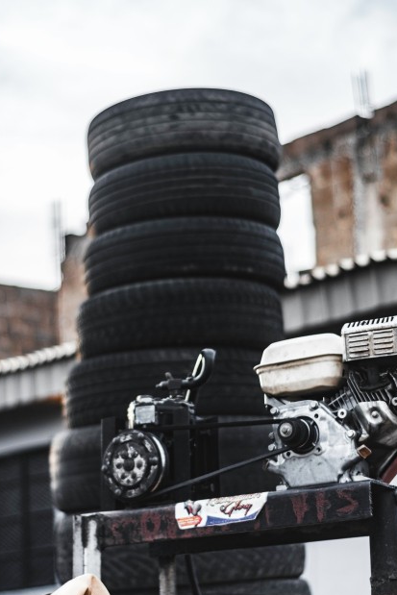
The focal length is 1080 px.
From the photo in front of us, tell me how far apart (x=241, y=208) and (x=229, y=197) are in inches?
3.1

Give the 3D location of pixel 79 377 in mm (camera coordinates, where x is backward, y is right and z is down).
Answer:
(-4949, -545, 364)

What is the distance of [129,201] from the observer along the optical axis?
16.4ft

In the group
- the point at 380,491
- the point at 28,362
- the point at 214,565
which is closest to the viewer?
the point at 380,491

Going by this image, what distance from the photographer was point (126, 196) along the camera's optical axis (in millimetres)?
5019

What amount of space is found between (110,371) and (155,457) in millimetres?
1078

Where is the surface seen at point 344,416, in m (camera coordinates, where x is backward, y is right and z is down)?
(-3.57, 0.48, 0.39)

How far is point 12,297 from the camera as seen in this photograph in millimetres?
20793

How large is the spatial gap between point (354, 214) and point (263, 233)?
39.6 ft

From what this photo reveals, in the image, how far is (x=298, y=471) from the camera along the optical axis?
3.55m

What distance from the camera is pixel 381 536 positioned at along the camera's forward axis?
3.25 m

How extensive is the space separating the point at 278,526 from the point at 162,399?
78cm

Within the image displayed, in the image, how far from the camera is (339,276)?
280 inches

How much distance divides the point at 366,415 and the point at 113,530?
944mm

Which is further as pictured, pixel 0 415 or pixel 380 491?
pixel 0 415

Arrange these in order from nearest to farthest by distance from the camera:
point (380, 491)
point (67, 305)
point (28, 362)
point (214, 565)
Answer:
1. point (380, 491)
2. point (214, 565)
3. point (28, 362)
4. point (67, 305)

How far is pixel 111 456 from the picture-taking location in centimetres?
383

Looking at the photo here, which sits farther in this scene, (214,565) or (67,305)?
(67,305)

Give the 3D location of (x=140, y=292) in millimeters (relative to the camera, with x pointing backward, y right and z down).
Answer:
(-4834, -257, -21)

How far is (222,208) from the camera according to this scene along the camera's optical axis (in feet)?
16.2

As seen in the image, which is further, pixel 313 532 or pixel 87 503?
pixel 87 503

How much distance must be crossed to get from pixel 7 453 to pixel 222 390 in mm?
6177

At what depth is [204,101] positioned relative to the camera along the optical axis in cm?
513
